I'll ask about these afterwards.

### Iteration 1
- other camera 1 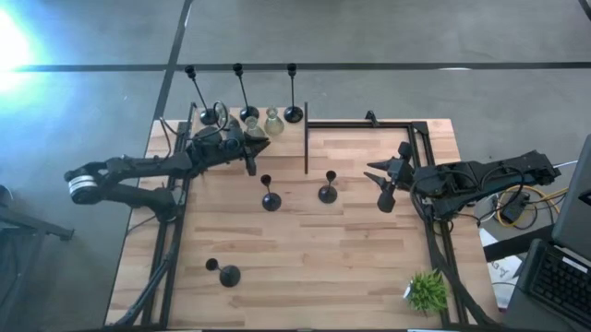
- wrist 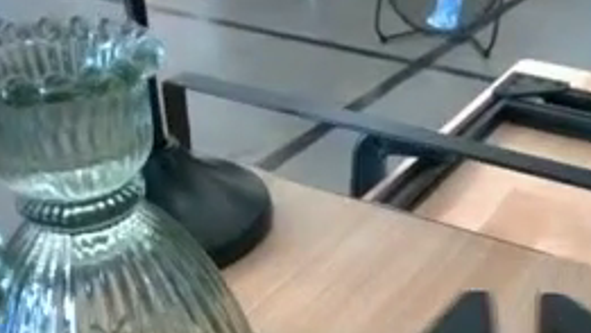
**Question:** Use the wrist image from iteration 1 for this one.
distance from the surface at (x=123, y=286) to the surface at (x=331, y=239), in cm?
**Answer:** Measured point to point, the surface at (x=123, y=286) and the surface at (x=331, y=239) are 10.0 cm apart.

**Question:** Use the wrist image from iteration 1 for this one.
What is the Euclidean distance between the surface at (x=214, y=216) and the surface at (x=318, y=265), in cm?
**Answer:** Taking depth into account, the surface at (x=214, y=216) and the surface at (x=318, y=265) are 3.7 cm apart.


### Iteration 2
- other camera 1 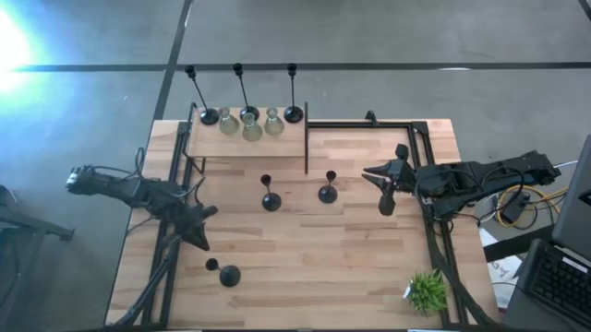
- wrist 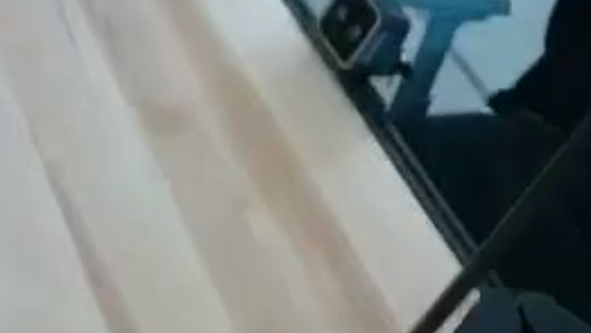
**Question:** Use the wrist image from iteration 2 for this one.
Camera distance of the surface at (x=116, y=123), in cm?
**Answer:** The surface at (x=116, y=123) has a depth from the camera of 30.1 cm.

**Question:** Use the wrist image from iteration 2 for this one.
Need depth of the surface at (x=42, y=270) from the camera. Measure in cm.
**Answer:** The surface at (x=42, y=270) appears at a camera distance of 24.9 cm.

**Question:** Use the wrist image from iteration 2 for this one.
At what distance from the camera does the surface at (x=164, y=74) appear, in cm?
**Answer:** Along the camera's viewing axis, the surface at (x=164, y=74) is 33.0 cm out.

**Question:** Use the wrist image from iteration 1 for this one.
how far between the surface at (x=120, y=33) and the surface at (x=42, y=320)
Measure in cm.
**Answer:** From the surface at (x=120, y=33) to the surface at (x=42, y=320) it is 6.0 cm.

